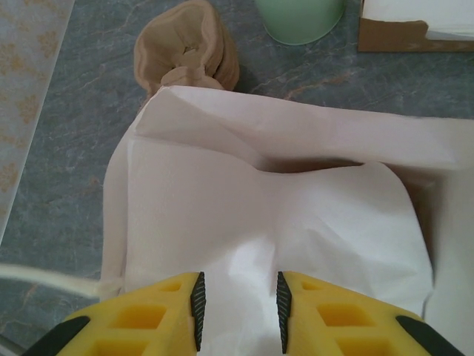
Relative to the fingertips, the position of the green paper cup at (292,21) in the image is higher.
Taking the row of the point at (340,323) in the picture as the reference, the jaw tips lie above it.
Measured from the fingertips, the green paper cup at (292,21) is 32.5 centimeters away.
